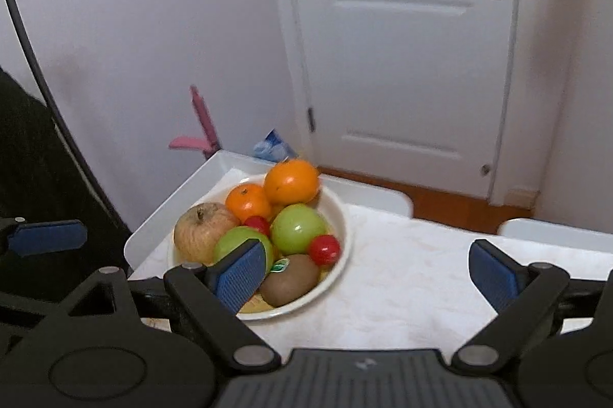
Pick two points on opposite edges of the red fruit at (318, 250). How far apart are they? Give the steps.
Actual span: about 3.2 cm
Opposite edges: (307, 252), (340, 248)
Apparent span = sqrt((340 - 307)^2 + (252 - 248)^2) = 33 px
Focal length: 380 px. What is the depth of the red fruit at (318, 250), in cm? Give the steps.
Distance = focal length * actual span / apparent span = 380 * 3.2 / 33 = 36.8 cm
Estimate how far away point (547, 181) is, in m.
1.199
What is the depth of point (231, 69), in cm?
115.1
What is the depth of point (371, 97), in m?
1.406
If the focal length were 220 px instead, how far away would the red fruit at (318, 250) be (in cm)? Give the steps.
Distance = focal length * actual span / apparent span = 220 * 3.2 / 33 = 21.3 cm
